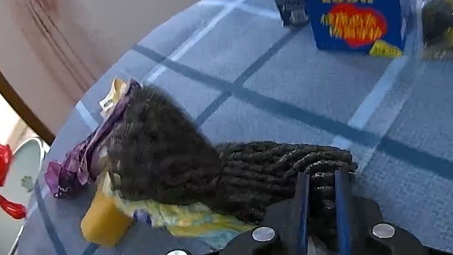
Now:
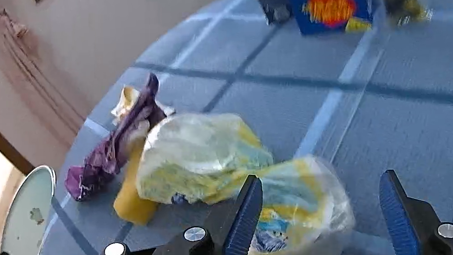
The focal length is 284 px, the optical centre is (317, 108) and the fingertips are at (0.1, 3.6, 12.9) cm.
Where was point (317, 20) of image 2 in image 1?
[338, 36]
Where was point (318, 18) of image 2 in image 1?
[340, 33]
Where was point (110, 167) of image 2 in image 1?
[82, 179]
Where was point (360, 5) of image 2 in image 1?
[391, 28]
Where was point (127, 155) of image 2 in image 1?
[100, 170]
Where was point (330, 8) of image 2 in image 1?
[355, 24]
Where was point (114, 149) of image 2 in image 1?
[86, 161]
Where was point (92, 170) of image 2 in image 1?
[67, 174]
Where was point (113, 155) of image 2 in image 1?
[85, 167]
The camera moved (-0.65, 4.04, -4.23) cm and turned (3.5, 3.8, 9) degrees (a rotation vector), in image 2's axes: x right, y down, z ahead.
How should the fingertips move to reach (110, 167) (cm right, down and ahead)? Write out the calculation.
Same point in image 1: (82, 179)
Lens distortion: too large to triangulate
Depth by eye ≈ 17.7 cm
Right of the camera ≈ -16.4 cm
Down from the camera ≈ 4.7 cm
From the fingertips = (right, down, depth) - fingertips = (-16.4, 4.7, 17.7) - (0.1, 3.6, 12.9) = (-16.5, 1.1, 4.8) cm
Between the fingers? no
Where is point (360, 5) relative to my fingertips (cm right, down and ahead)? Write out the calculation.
Same point in image 1: (391, 28)
Lens distortion: too large to triangulate
Depth by eye ≈ 24.6 cm
Right of the camera ≈ 3.9 cm
Down from the camera ≈ -9.4 cm
From the fingertips = (right, down, depth) - fingertips = (3.9, -9.4, 24.6) - (0.1, 3.6, 12.9) = (3.8, -13.0, 11.7) cm
Between the fingers? no
